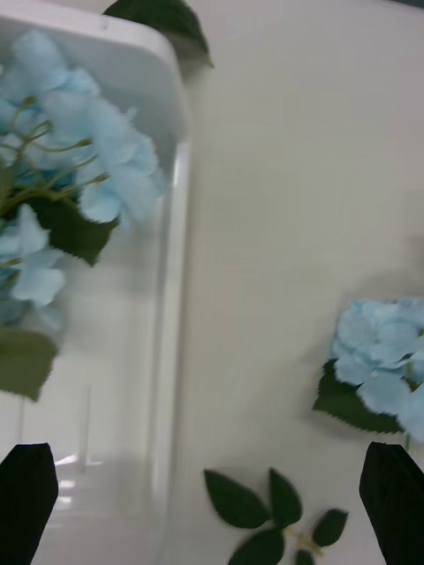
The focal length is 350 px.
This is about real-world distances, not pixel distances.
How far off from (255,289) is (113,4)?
288 millimetres

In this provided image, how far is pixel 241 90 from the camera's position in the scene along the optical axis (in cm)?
34.2

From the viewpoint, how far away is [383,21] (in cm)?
38.3

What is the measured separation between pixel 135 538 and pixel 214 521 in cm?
7.2

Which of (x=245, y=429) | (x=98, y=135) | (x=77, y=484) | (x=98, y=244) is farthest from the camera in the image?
(x=245, y=429)

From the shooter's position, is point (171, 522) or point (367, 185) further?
point (367, 185)

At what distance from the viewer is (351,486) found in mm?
353

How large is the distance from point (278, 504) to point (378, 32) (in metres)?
0.51

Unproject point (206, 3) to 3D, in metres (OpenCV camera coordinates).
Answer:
(-0.004, -0.275, 0.337)

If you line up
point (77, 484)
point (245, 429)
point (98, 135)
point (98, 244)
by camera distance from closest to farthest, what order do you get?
point (98, 135), point (98, 244), point (77, 484), point (245, 429)

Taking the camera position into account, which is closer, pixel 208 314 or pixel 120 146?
pixel 120 146

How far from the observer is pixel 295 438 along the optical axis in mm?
341

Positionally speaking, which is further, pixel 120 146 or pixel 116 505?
pixel 116 505

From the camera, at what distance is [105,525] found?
0.958 ft

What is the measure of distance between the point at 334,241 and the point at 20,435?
338 mm

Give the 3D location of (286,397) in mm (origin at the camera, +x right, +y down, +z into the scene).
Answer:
(75, 114, 341)

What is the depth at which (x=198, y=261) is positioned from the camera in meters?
0.33

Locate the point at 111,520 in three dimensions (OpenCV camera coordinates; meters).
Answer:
(-0.084, 0.204, 0.294)

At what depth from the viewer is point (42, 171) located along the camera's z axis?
229 millimetres

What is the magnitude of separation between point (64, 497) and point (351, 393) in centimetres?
25.5

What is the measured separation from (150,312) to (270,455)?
0.18 m

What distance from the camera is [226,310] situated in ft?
1.08

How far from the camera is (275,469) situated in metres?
0.34
